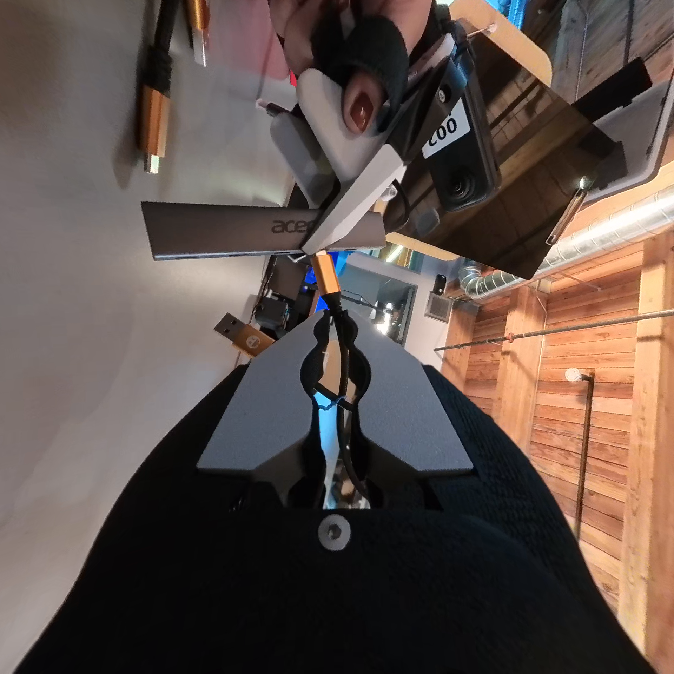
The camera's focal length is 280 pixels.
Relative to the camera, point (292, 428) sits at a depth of 7.4 centimetres.
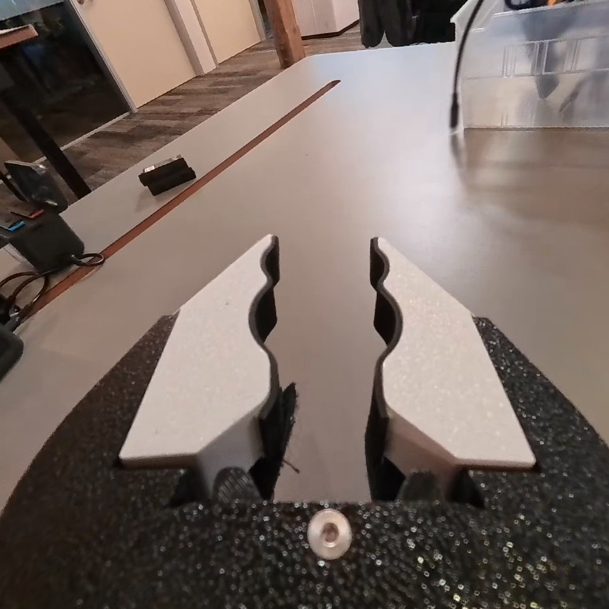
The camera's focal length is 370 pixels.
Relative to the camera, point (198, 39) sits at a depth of 391.4 centimetres.
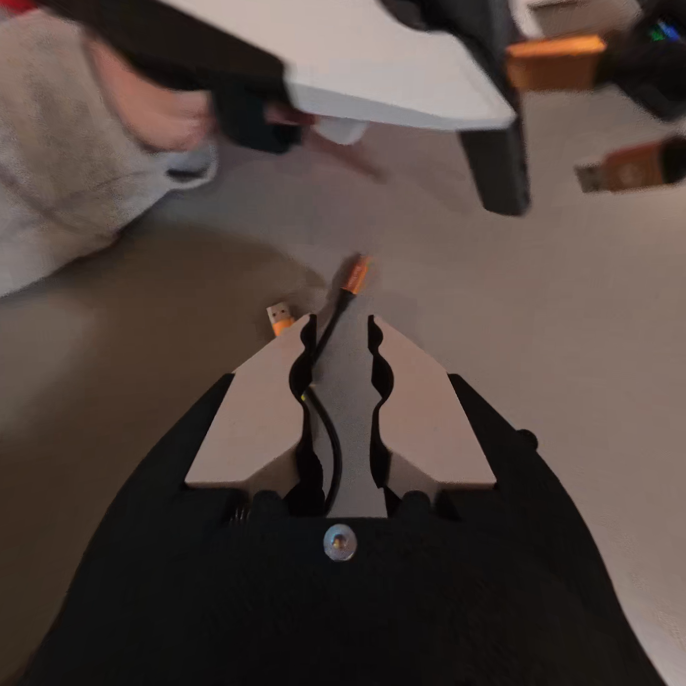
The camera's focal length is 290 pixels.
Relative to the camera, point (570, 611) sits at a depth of 4.3 centimetres.
